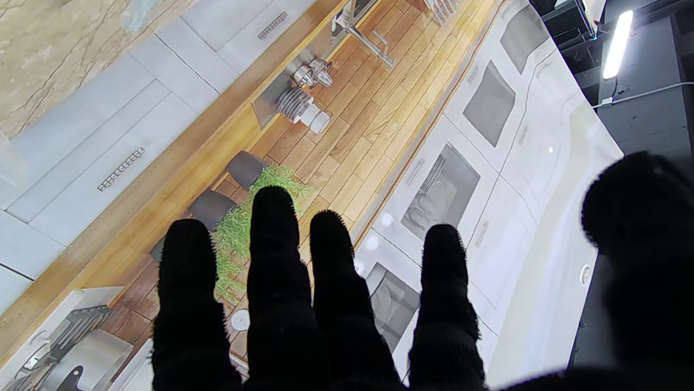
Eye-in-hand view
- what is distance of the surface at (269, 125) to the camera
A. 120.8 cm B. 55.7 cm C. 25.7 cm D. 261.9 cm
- B.
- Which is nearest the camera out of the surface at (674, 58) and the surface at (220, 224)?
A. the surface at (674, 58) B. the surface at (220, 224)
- B.
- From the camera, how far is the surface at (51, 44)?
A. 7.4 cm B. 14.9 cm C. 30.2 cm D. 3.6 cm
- C.
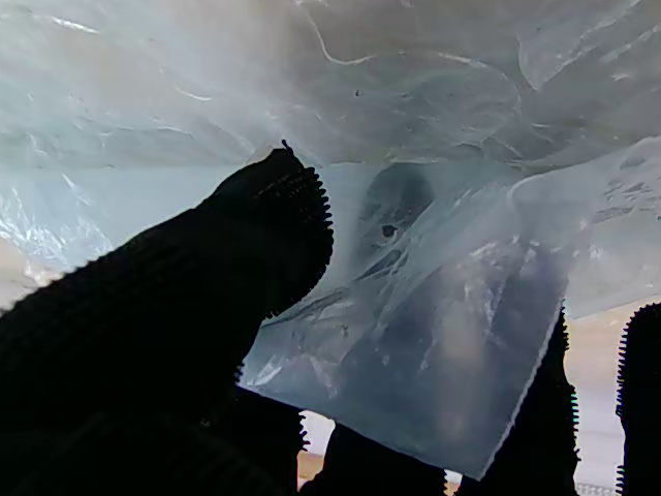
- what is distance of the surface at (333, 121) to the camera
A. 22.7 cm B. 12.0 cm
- B.
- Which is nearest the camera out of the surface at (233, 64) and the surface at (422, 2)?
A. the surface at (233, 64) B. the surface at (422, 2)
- B.
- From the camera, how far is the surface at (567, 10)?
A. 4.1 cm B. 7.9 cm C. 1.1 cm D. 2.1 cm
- B.
